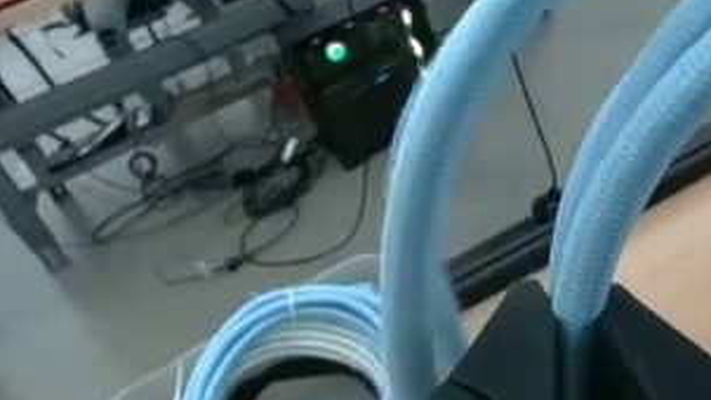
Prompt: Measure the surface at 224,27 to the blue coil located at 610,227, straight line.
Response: The distance is about 2.67 m.

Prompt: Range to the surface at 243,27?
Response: Approximately 2.64 m.

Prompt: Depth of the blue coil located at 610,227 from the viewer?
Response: Roughly 0.09 m.

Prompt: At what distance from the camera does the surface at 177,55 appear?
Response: 2.64 m or so.

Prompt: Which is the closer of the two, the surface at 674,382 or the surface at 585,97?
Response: The surface at 674,382, it seems.

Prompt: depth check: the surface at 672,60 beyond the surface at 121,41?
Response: no

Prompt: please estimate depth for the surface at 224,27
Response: Depth: 2.65 m.

